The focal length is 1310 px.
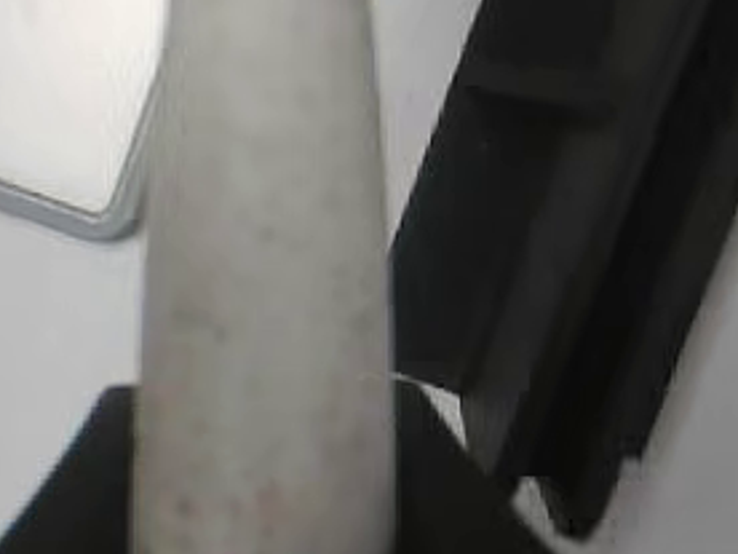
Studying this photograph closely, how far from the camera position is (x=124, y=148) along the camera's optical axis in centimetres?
33.6

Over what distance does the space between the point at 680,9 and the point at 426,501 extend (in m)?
0.141

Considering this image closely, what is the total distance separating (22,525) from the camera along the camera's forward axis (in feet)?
0.298

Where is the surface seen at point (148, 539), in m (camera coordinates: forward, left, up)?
(0.085, 0.014, -0.017)

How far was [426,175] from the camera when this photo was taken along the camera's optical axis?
0.335m

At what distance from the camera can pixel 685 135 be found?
8.89 inches

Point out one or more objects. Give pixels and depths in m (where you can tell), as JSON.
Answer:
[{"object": "black knife stand", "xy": [648, 78], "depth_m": 0.217}, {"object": "handle", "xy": [258, 127]}]

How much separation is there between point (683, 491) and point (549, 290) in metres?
0.122

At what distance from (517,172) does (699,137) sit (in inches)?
4.46

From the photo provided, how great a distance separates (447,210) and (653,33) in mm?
110

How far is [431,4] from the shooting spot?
334 millimetres

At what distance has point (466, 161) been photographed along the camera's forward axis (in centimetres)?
33.4

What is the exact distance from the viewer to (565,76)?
32.4cm

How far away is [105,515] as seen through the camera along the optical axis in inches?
3.63

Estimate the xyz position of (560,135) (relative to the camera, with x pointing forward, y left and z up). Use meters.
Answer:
(0.320, -0.046, 0.034)
